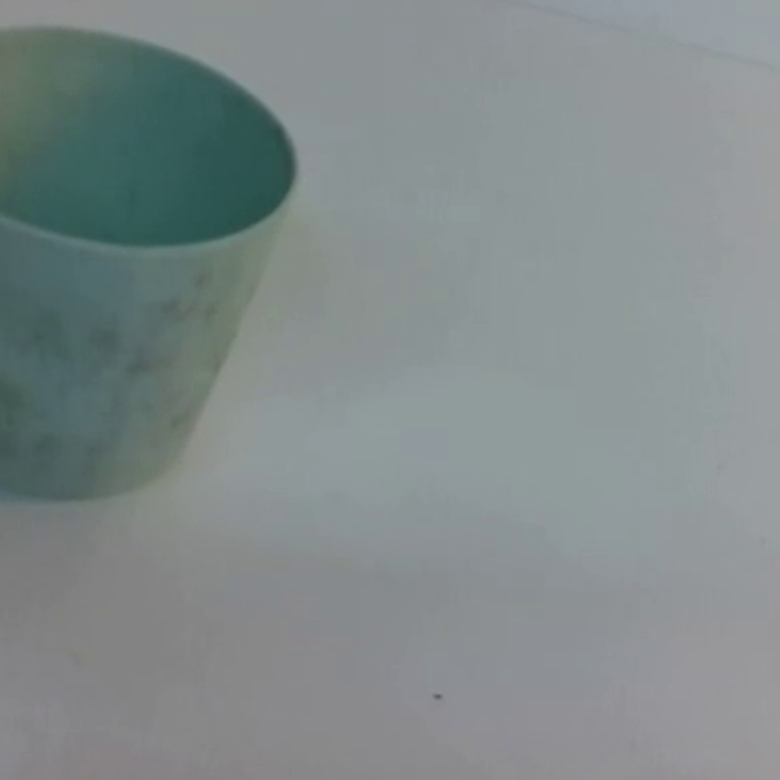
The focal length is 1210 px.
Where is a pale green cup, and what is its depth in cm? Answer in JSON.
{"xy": [80, 268], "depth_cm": 22.6}
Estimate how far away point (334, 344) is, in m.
0.363
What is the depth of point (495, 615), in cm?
30.5
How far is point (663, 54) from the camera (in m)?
0.591
